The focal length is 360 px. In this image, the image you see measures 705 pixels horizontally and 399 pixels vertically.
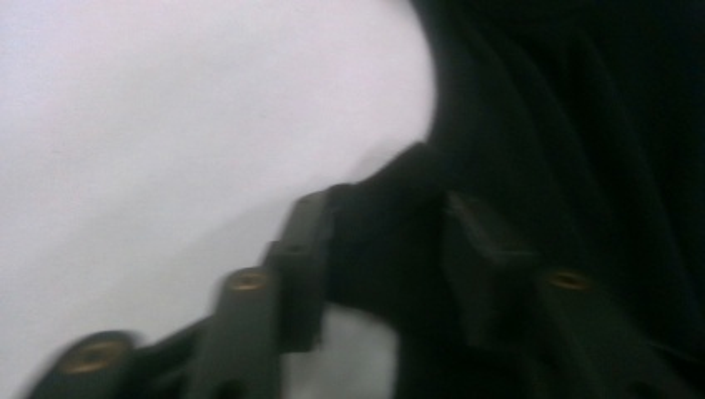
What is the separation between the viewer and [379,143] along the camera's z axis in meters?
0.132

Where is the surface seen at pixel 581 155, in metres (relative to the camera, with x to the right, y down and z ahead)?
(0.094, -0.018, 0.147)

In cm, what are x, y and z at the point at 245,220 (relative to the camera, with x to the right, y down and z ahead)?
(-3.4, 0.6, 11.3)

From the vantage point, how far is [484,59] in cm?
15.4

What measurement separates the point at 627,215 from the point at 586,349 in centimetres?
11.2

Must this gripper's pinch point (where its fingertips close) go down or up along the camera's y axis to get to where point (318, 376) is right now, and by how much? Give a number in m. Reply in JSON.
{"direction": "down", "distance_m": 0.037}

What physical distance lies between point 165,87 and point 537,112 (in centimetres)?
14.6

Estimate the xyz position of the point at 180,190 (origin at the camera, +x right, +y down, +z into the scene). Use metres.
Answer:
(-0.054, -0.003, 0.113)

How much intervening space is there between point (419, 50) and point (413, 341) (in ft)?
0.383

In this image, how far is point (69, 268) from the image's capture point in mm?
99

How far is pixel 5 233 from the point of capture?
10.0cm

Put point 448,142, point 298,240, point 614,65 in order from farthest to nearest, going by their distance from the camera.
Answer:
point 614,65, point 448,142, point 298,240

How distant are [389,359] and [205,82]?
111 millimetres

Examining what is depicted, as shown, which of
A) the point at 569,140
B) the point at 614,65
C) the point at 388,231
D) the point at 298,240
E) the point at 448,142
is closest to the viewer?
the point at 298,240

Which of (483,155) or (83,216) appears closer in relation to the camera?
(83,216)

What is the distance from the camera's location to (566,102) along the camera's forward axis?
0.162 m

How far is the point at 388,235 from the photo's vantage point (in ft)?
0.337

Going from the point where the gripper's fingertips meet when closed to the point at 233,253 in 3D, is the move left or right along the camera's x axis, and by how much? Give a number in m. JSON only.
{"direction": "left", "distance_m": 0.045}

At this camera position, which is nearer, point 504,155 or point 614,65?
point 504,155

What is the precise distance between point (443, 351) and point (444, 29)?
13.5cm

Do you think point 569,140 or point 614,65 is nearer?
point 569,140

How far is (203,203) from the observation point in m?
0.113

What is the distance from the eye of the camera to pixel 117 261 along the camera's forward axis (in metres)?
0.102

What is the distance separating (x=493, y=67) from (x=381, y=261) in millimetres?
106

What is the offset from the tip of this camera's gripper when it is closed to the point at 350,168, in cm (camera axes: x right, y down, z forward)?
(-1.1, -1.8, 1.1)

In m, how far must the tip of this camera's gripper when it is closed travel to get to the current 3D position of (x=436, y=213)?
0.017

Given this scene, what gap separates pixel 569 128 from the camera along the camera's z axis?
0.152 meters
